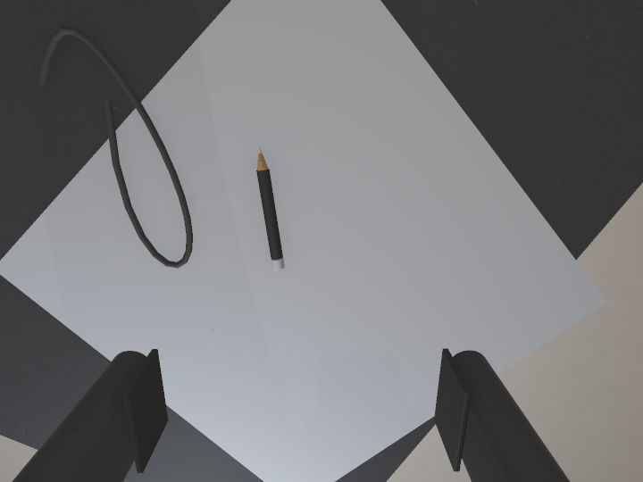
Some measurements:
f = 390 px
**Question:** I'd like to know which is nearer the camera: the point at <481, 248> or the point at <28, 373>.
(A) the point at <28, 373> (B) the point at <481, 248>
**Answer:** B

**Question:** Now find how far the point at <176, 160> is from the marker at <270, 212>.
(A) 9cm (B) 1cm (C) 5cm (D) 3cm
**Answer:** A

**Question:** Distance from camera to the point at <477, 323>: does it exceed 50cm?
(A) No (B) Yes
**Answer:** A

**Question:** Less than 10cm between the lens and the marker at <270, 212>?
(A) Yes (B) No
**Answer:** B

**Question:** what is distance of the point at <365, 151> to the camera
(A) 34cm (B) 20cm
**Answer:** A

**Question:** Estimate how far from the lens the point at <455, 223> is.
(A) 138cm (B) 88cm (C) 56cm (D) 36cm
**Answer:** D

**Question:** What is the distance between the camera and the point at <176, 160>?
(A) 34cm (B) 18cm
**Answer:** A

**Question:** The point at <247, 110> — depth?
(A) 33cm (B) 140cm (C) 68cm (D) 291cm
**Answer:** A

